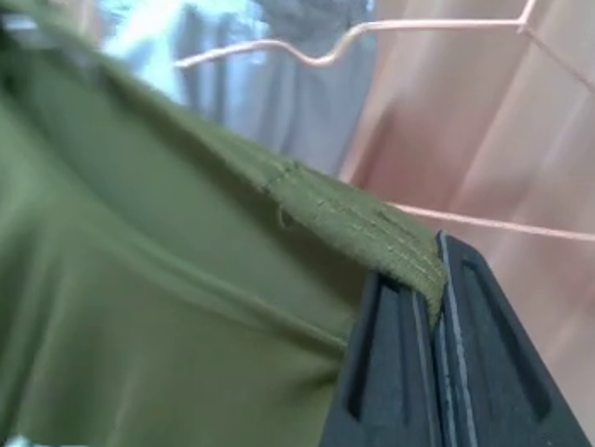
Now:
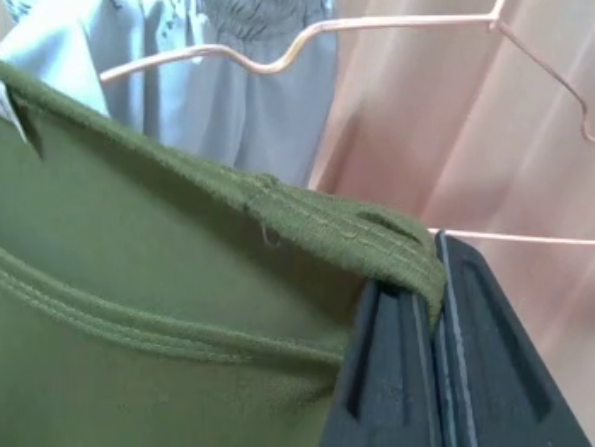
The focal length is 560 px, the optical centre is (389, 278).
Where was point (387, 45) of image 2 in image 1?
[422, 46]
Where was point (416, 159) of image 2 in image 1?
[447, 155]
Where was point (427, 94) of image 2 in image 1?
[458, 94]
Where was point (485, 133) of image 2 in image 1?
[512, 131]
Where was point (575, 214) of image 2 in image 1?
out of view
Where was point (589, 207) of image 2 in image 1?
out of view
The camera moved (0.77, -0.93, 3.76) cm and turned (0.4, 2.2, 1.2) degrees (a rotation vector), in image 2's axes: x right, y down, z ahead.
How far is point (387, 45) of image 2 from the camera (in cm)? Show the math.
Same point in image 1: (422, 46)
Lens distortion: small
Corrected for the turn = (422, 46) rotated by (-0.4, -2.2, -1.2) degrees = (396, 50)
Disparity in x = 396 - 387 = 9 px, too small to triangulate
Depth by eye ≈ 51.3 cm
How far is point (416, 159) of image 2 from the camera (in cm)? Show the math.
Same point in image 1: (447, 155)
Lens distortion: small
Corrected for the turn = (447, 155) rotated by (-0.4, -2.2, -1.2) degrees = (423, 159)
Disparity in x = 423 - 416 = 7 px, too small to triangulate
Depth by eye ≈ 53.5 cm
